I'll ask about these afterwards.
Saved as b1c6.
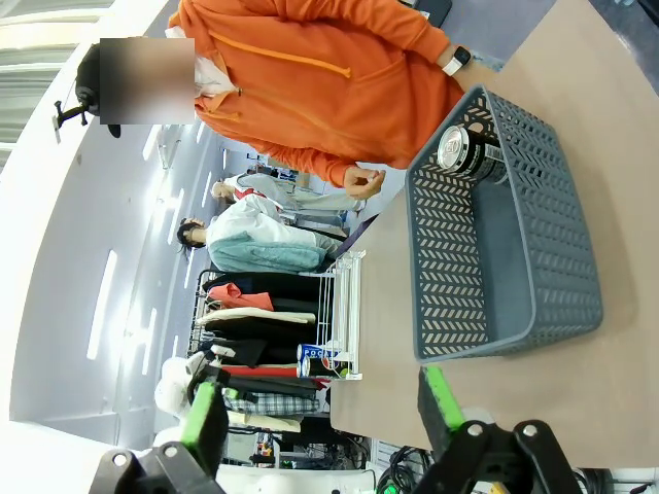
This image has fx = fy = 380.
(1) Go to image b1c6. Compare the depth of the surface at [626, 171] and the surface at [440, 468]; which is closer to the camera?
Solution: surface at [440, 468]
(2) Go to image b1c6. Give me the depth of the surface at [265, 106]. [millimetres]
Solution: 716
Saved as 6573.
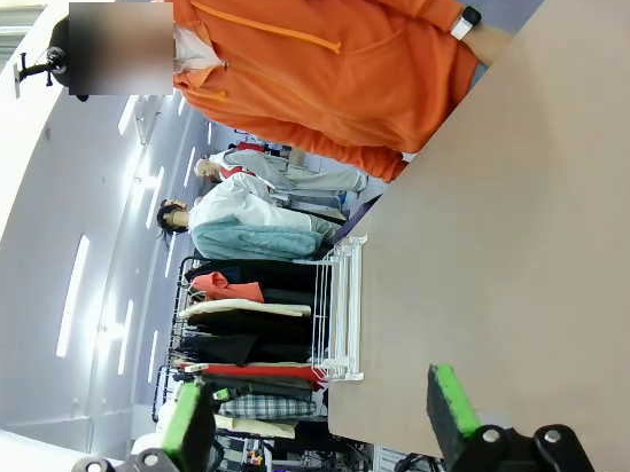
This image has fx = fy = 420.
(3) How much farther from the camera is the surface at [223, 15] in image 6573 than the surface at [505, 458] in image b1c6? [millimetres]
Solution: 500
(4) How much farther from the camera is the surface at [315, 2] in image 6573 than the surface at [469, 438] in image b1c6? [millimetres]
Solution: 510
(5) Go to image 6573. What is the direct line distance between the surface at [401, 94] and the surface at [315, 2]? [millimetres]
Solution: 208
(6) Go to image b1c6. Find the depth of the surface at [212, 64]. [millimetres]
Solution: 643
